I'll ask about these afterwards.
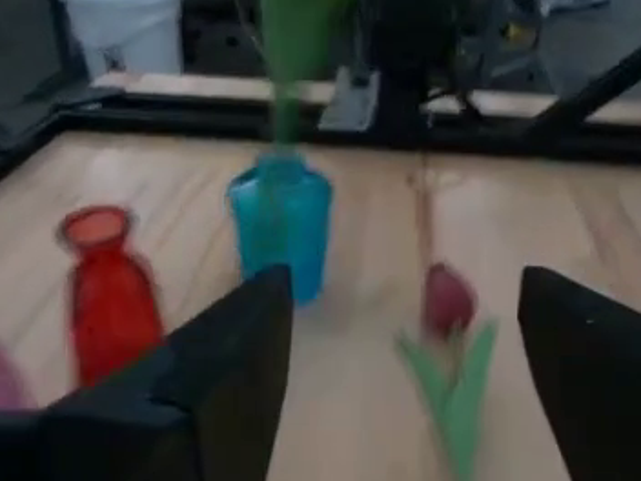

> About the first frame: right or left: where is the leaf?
right
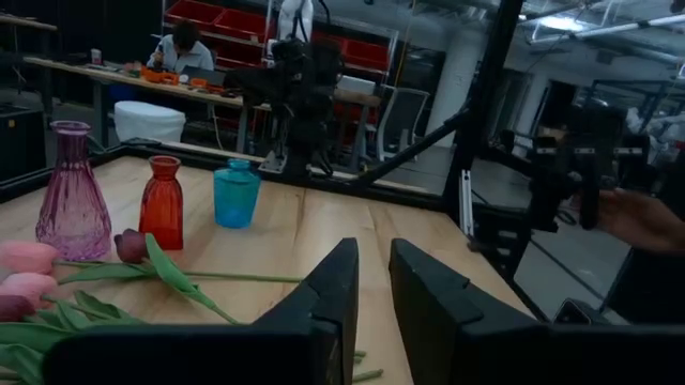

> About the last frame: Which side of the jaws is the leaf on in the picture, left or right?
left
